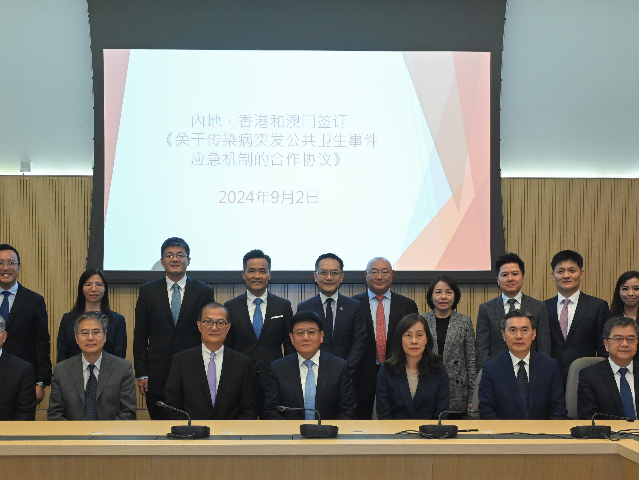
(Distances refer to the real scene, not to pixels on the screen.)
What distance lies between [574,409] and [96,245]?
3.19m

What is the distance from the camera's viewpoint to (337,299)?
3.37 meters

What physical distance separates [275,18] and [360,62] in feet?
2.30

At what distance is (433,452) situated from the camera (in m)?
2.12

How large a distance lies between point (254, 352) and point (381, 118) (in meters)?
2.12

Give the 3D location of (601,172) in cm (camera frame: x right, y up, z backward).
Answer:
(216, 51, -476)

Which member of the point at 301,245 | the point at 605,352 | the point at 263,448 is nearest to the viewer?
the point at 263,448

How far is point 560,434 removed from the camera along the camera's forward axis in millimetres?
2282

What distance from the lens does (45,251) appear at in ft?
14.3

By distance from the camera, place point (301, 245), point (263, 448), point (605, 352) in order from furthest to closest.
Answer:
point (301, 245) > point (605, 352) > point (263, 448)

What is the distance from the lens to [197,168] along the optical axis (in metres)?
4.38

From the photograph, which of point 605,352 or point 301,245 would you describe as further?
point 301,245

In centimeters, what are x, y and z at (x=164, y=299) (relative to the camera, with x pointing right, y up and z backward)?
(-87, -33, -337)

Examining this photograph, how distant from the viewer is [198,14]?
4.41 m

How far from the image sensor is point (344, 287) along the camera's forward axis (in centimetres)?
444

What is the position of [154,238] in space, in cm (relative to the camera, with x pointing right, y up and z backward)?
(-119, 1, -433)

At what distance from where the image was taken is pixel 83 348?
9.35 ft

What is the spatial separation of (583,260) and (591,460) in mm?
2250

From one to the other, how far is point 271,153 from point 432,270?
4.75 feet

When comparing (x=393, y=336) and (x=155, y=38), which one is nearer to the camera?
(x=393, y=336)

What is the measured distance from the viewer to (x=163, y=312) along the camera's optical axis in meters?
3.36

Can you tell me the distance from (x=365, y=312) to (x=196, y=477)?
1.60 metres

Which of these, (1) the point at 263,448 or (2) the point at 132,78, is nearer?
(1) the point at 263,448
